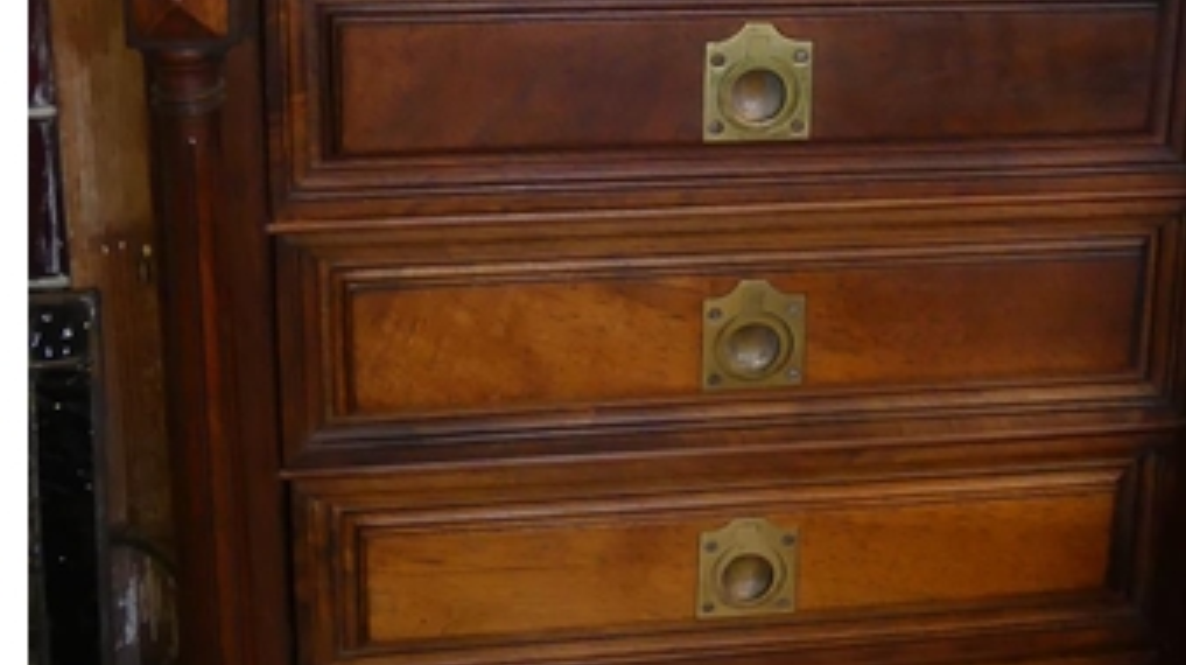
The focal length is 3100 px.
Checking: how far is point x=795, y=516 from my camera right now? ~43.5 inches.
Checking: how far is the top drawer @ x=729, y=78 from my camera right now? ~40.8 inches.
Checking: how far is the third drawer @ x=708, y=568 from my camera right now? ~43.6 inches.
